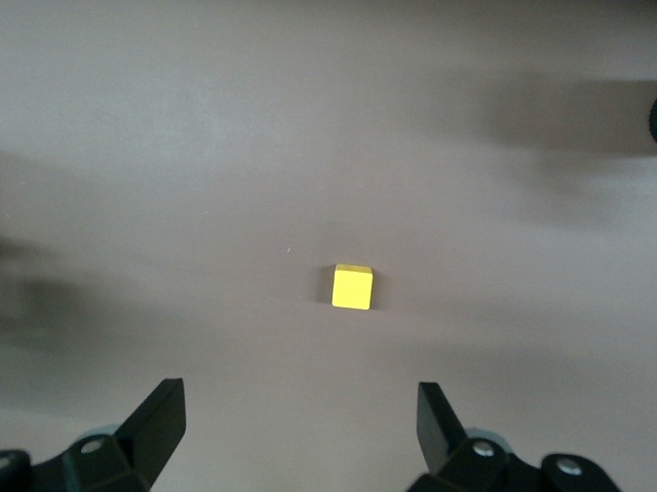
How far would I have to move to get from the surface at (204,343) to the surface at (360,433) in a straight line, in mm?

roughly 272 mm

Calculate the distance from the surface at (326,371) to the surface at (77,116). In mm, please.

roughly 516 mm

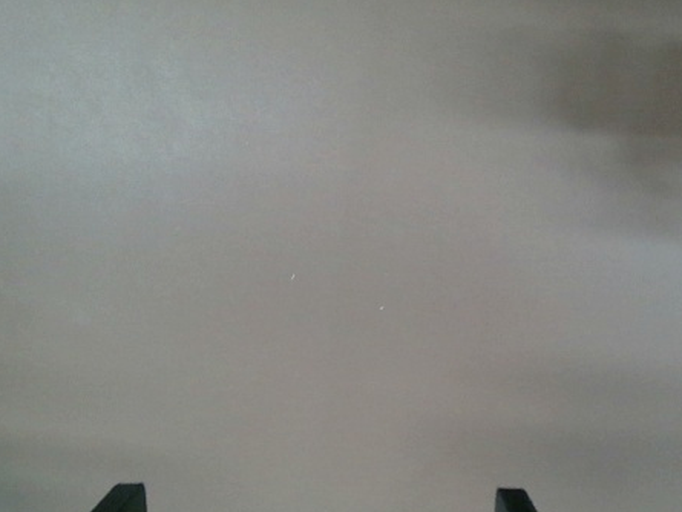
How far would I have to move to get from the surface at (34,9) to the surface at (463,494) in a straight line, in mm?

roughly 679 mm

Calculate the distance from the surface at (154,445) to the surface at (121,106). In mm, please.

roughly 365 mm

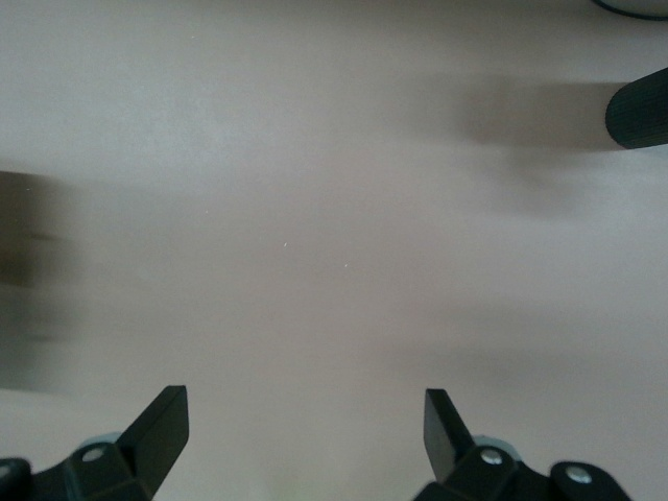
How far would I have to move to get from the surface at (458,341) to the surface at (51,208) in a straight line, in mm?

roughly 675 mm

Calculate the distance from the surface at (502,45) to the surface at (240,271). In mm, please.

roughly 512 mm

